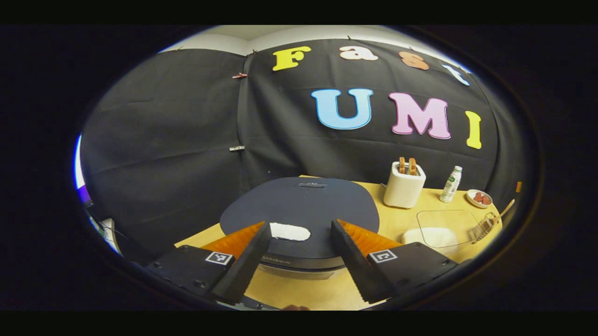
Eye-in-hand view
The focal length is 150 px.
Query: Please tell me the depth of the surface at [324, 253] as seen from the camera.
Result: 13 centimetres
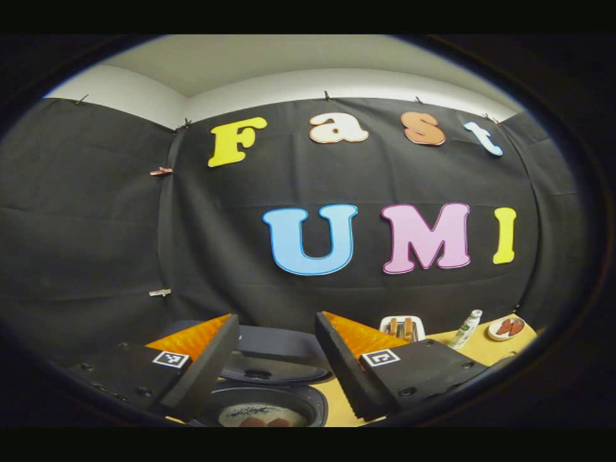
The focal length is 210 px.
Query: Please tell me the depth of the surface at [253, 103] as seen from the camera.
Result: 87 centimetres
